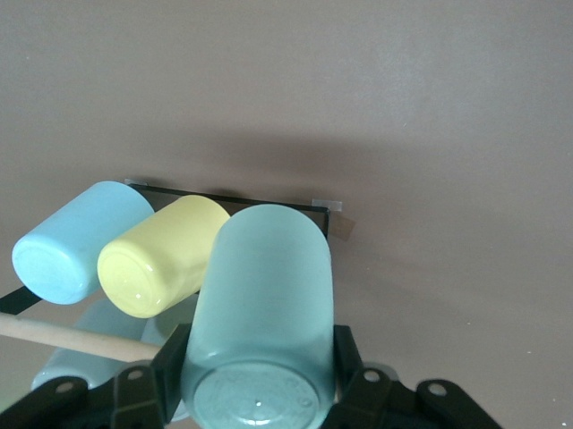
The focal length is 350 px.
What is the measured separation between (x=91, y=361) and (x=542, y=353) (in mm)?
426

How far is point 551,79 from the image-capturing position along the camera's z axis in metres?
0.284

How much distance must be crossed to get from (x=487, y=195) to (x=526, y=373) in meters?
0.207

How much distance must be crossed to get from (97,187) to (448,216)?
0.311 metres

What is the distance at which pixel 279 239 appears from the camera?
155 millimetres

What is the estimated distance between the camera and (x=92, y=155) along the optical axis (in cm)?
37.9

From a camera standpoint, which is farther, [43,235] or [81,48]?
[81,48]

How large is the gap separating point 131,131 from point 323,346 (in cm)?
32.8

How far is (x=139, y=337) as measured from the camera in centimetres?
26.7

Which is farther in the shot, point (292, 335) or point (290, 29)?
point (290, 29)

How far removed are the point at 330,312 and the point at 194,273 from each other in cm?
12.5

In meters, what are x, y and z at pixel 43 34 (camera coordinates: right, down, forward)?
(-0.248, -0.184, 0.348)

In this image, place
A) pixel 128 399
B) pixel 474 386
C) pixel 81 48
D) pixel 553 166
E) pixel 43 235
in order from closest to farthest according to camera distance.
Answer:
pixel 128 399 → pixel 43 235 → pixel 553 166 → pixel 81 48 → pixel 474 386

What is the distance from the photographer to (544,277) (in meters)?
0.334

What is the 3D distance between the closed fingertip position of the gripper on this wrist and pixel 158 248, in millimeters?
99

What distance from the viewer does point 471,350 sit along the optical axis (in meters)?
0.372

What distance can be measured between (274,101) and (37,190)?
0.305 meters

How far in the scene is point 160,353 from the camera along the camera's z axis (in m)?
0.130

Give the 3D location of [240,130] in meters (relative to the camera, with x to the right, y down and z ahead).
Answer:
(-0.048, -0.085, 0.342)

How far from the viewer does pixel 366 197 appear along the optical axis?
0.340 metres

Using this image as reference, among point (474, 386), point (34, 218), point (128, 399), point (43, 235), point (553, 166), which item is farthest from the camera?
point (34, 218)

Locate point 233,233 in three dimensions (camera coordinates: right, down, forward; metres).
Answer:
(-0.026, 0.008, 0.165)

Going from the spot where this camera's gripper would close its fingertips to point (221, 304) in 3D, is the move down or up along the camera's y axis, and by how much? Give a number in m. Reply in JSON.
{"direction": "up", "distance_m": 0.027}

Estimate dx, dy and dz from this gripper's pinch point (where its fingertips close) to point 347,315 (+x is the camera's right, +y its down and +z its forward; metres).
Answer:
(0.076, 0.052, 0.220)

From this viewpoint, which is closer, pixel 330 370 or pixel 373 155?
pixel 330 370

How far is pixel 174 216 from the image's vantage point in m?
0.247

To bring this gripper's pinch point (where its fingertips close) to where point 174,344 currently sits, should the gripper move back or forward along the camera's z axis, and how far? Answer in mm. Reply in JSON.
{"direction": "back", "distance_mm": 28}
